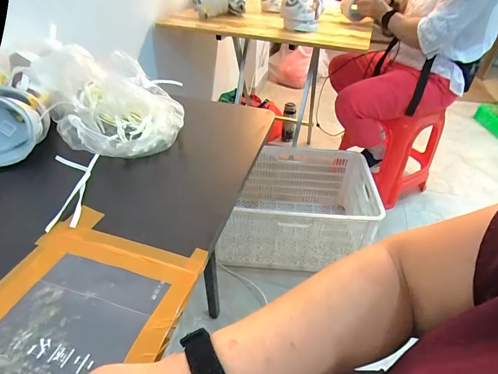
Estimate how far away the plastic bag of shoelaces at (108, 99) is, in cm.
56.1
